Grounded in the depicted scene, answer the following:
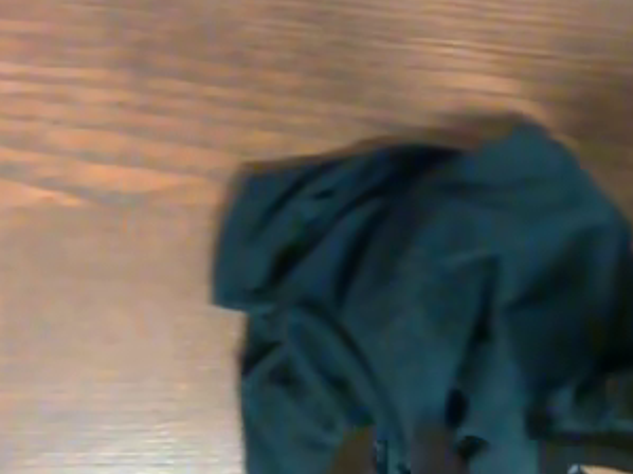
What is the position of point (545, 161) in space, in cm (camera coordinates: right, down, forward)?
(12.2, -4.0, 35.5)

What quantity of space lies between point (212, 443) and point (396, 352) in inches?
3.90

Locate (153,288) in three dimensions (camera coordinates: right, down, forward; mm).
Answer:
(-76, 24, 335)

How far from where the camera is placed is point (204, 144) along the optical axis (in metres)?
0.350

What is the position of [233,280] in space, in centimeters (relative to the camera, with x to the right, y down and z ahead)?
(-3.9, 2.1, 33.6)

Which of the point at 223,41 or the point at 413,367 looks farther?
the point at 223,41

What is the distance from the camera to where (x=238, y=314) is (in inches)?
13.30

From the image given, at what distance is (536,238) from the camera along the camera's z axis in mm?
315

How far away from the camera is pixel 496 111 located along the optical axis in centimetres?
37.2

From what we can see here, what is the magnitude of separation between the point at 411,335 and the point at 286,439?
72mm

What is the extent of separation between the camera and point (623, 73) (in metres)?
0.385

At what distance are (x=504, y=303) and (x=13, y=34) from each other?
270mm

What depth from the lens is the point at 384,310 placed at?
303mm

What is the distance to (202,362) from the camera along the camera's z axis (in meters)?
0.332

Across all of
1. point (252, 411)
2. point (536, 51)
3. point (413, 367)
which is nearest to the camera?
point (413, 367)

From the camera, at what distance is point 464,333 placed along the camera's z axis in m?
0.303

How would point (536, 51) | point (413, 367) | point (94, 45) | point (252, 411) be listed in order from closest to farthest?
point (413, 367) → point (252, 411) → point (94, 45) → point (536, 51)

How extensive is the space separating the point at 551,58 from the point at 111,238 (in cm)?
25.7

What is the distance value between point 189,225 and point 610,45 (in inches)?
10.31

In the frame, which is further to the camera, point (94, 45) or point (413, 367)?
point (94, 45)

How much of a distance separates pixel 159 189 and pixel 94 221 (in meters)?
0.034

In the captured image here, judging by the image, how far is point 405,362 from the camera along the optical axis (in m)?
0.295
